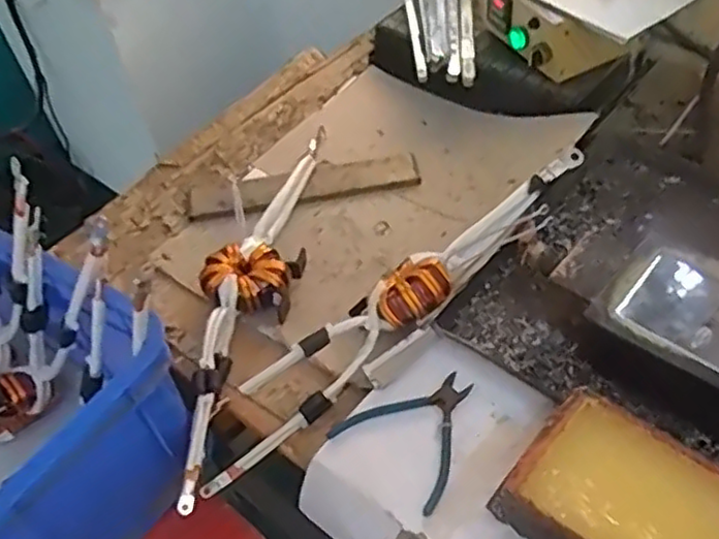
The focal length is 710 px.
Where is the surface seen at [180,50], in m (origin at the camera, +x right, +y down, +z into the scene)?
(-0.381, -0.469, 1.638)

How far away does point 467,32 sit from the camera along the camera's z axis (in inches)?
41.64

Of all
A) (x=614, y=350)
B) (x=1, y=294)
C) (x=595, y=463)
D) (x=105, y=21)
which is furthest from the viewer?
(x=105, y=21)

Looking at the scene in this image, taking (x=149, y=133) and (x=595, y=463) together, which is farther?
(x=149, y=133)

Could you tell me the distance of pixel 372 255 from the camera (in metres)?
0.887

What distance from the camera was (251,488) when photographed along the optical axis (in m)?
1.300

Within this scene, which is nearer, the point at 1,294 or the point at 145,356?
the point at 145,356

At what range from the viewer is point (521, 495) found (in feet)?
1.825

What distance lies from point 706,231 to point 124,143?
145.4 cm

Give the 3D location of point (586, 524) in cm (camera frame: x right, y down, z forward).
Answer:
(18.1, 20.3, 53.2)

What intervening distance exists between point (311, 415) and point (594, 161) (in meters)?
0.501

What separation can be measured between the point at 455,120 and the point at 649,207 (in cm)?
30.2

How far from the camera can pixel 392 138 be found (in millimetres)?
1020

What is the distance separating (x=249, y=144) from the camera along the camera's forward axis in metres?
1.052

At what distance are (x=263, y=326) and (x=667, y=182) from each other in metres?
0.539

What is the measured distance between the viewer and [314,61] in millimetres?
1142

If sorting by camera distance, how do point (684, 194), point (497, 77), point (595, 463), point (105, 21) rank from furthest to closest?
point (105, 21)
point (497, 77)
point (684, 194)
point (595, 463)

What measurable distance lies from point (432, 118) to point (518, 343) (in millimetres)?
421

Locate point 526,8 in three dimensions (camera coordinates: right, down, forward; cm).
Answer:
(22.7, -34.7, 97.2)

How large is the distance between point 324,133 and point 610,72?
0.408 metres

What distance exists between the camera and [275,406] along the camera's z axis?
0.758 m

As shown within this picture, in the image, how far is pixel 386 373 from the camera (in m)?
0.725

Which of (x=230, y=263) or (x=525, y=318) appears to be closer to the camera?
(x=525, y=318)
